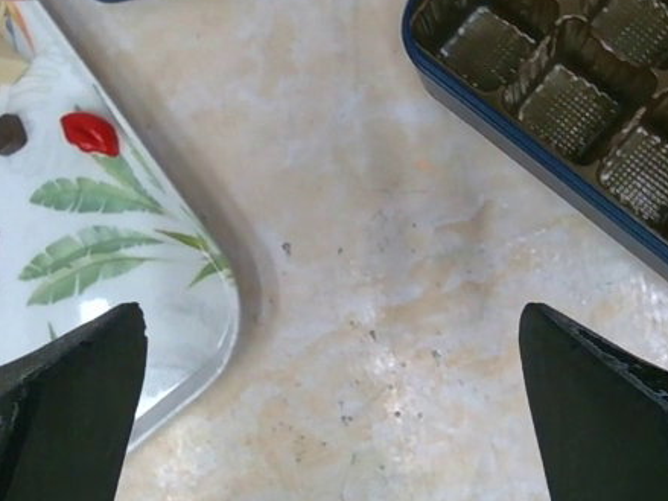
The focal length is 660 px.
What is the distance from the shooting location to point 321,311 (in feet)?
1.01

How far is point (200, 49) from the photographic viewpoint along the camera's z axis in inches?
12.53

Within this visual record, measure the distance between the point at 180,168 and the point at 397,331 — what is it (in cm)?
13.1

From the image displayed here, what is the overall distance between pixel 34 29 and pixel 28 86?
0.03m

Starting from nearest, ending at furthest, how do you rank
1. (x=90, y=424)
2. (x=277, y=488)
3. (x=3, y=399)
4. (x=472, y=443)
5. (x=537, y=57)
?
1. (x=3, y=399)
2. (x=90, y=424)
3. (x=537, y=57)
4. (x=472, y=443)
5. (x=277, y=488)

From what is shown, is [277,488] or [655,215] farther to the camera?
[277,488]

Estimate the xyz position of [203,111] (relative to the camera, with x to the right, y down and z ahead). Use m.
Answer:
(-0.063, -0.067, 0.319)

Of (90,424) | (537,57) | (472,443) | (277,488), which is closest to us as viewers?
(90,424)

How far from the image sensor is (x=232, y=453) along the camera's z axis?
320mm

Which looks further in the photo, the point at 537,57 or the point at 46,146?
the point at 46,146

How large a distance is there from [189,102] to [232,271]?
8.7cm

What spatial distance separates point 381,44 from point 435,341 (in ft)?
0.45

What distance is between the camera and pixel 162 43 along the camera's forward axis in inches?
12.72

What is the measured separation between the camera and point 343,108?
0.990 ft

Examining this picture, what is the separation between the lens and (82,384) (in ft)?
0.37

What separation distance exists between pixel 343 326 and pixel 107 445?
0.19 metres

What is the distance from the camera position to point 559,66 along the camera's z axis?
10.66 inches

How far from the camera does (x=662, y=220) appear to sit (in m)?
0.26

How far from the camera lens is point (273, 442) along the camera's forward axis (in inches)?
12.40

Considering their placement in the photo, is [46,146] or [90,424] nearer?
[90,424]

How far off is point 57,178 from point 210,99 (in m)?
0.09

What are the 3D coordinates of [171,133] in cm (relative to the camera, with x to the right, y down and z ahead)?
(-8.0, -5.8, 32.3)

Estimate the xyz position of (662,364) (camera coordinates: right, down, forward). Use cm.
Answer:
(13.7, 4.7, 27.1)
